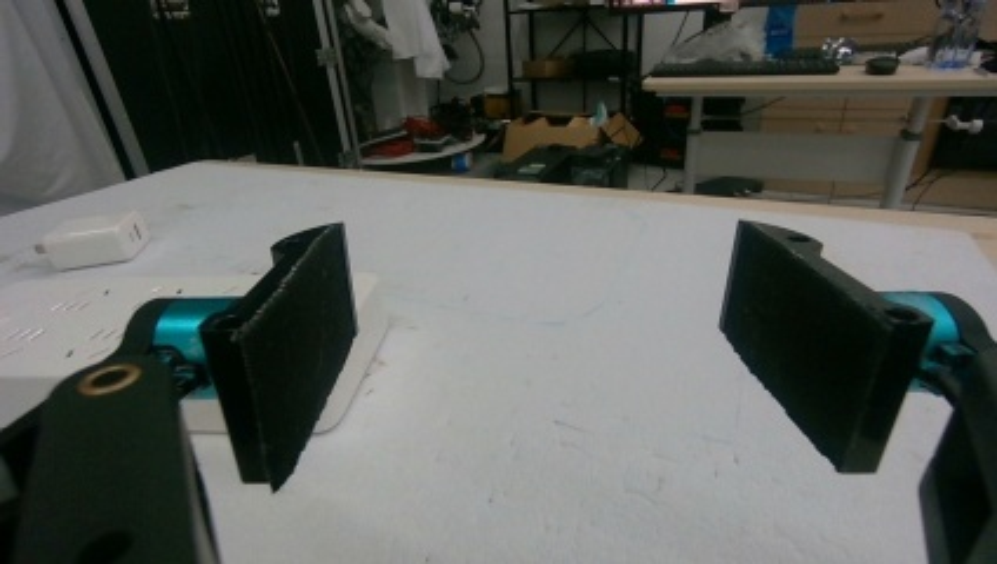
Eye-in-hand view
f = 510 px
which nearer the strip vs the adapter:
the strip
